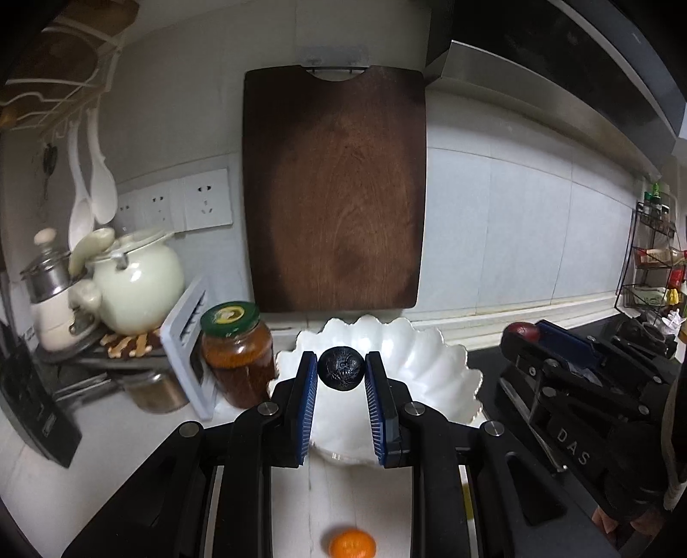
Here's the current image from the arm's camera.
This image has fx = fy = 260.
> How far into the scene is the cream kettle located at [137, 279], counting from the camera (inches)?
10.4 in
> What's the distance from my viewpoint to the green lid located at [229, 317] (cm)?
31.5 cm
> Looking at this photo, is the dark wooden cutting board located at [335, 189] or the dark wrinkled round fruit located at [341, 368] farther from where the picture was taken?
the dark wooden cutting board
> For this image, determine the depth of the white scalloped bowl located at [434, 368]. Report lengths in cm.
39.2 cm
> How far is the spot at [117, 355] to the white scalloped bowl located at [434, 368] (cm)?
47.0 cm
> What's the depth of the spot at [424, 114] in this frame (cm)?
30.8 cm
